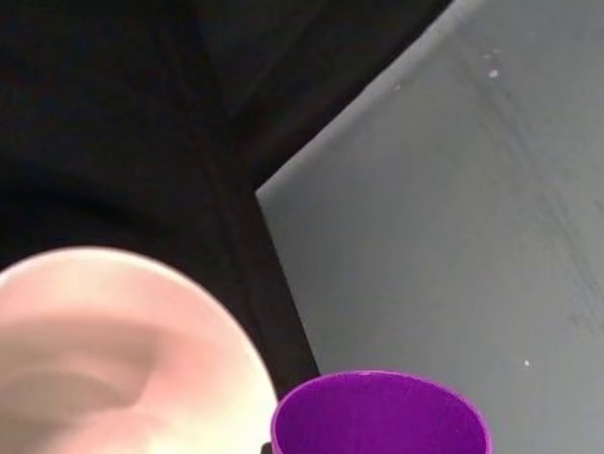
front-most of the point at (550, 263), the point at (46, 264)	point at (46, 264)
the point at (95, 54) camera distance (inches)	17.8
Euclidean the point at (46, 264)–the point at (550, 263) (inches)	20.9
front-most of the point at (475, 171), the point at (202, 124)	point at (202, 124)
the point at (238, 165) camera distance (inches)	19.6
